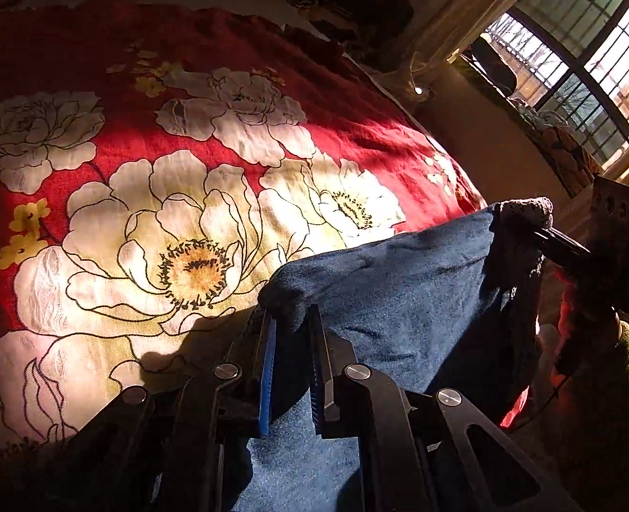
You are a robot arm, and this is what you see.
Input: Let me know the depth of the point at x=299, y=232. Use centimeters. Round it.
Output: 20 centimeters
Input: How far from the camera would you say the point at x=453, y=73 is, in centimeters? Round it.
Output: 137 centimeters
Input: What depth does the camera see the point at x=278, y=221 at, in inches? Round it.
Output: 8 inches
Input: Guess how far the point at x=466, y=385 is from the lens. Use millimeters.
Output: 203 millimeters
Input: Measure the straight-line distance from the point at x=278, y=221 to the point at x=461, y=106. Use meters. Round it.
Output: 1.70 meters
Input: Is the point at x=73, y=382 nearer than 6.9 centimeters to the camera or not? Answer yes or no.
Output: no
